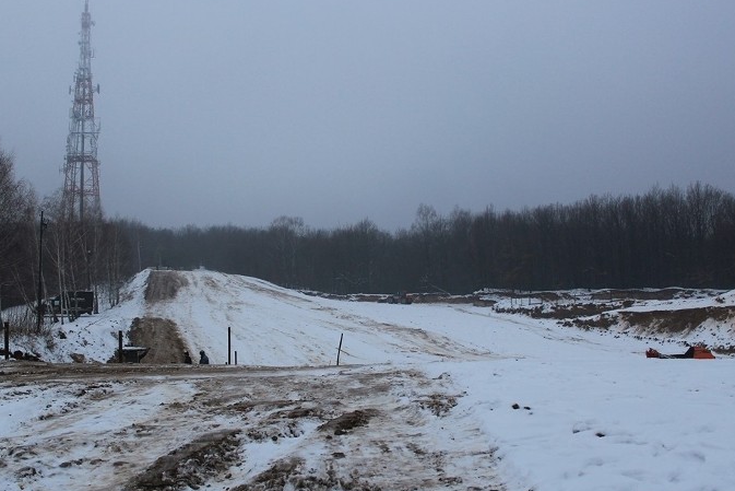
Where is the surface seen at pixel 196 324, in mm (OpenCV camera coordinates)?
(-11970, 5485, 41453)

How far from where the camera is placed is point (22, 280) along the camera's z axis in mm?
45024

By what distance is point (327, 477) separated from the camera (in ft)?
21.2

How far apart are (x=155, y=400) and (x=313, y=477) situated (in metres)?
5.93

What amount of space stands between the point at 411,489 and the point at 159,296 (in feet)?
173

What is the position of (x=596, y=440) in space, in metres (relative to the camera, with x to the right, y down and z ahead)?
(2.52, 2.14, 6.76)

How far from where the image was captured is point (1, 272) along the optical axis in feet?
117

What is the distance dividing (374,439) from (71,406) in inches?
225

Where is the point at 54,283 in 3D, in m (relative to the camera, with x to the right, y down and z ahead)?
(-29.05, 3.55, 54.47)

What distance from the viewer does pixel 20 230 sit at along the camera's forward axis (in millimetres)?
37901

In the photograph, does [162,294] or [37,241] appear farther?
[162,294]

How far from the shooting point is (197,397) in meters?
11.7

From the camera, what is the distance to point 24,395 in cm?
1102

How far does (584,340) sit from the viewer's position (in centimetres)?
4116

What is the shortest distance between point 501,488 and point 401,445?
83.8 inches

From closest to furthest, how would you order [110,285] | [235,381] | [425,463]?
1. [425,463]
2. [235,381]
3. [110,285]

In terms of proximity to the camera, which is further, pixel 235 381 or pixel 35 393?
pixel 235 381

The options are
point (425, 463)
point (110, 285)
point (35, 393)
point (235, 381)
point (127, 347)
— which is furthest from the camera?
point (110, 285)

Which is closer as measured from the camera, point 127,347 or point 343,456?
point 343,456

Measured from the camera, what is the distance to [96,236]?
154ft

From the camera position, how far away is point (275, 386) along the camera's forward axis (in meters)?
13.5

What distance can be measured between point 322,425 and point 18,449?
405cm

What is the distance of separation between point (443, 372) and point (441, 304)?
61.6 meters
